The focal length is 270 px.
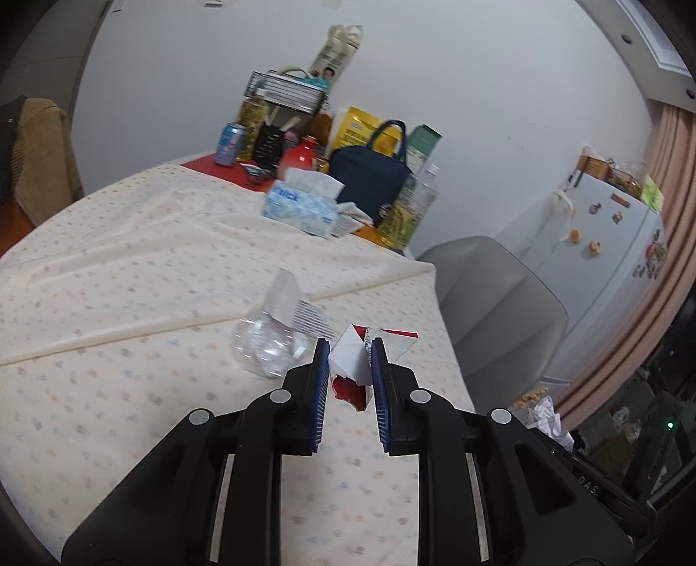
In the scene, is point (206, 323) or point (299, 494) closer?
point (299, 494)

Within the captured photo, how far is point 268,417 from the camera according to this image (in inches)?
2.59

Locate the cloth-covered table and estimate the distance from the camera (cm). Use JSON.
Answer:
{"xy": [131, 270], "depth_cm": 23.2}

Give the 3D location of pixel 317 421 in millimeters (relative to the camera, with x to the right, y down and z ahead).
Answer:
(-9, 42, 70)

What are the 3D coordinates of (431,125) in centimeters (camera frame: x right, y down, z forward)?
(31.8, -58.7, 86.6)

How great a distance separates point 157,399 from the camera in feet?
0.519

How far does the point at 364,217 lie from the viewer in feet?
2.285

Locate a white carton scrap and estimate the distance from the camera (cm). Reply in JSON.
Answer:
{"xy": [289, 301], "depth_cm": 24.5}

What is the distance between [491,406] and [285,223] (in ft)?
1.948

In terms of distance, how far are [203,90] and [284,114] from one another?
1.401 feet

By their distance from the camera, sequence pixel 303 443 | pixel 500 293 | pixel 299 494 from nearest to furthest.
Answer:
pixel 303 443 < pixel 299 494 < pixel 500 293

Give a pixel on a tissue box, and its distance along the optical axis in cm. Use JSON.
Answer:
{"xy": [300, 209], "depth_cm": 46.4}

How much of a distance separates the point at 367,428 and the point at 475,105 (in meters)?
1.120

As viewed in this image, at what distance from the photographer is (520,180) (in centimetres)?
95.8

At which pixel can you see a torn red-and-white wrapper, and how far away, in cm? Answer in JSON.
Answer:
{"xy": [348, 362], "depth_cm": 12.5}

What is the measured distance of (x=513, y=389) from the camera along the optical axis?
1.567 feet

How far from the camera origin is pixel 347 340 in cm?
13.5

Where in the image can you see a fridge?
(609, 244)

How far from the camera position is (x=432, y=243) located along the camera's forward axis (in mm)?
1135

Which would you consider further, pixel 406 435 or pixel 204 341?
pixel 204 341

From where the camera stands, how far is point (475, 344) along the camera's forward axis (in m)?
0.641

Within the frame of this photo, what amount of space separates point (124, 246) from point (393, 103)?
955mm

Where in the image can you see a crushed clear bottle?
(266,344)
